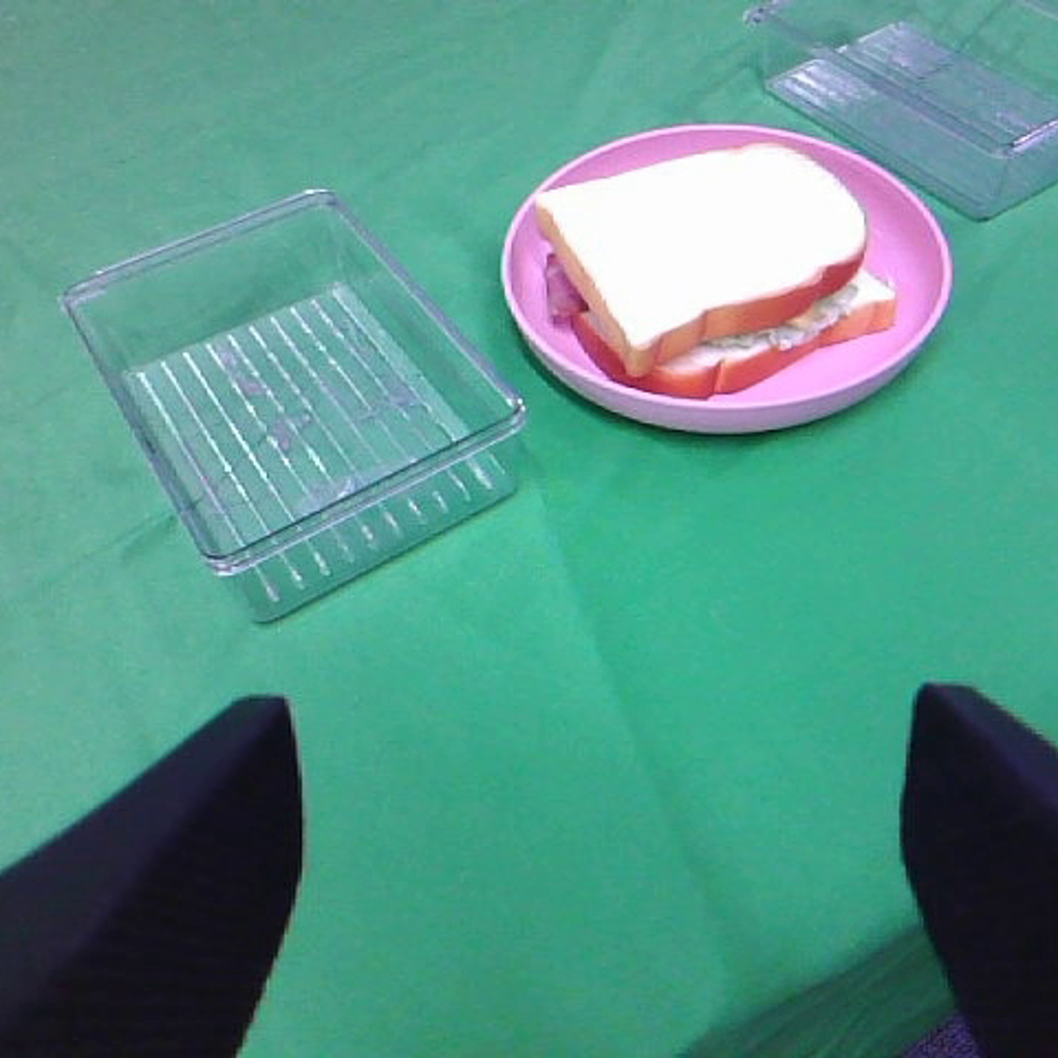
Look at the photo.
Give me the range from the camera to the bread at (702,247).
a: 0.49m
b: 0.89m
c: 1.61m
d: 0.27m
a
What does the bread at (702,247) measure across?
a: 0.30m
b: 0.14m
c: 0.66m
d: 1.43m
b
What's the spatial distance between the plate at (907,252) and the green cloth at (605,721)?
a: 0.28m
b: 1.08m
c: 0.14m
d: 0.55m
a
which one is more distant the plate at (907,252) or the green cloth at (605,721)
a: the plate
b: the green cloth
a
